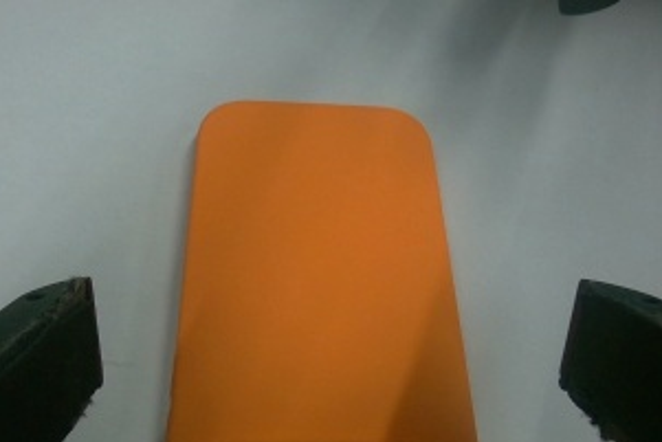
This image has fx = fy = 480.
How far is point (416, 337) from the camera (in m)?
0.12
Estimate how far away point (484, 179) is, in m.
0.16
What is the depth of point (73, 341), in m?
0.08
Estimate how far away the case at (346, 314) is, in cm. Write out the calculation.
Actual size ≈ 7.3 cm
Endpoints: (181, 314), (456, 314)
Apparent size = 456 − 181 = 275 px
Depth = focal length × actual size ÷ apparent size = 480 × 7.3 ÷ 275 = 12.7 cm
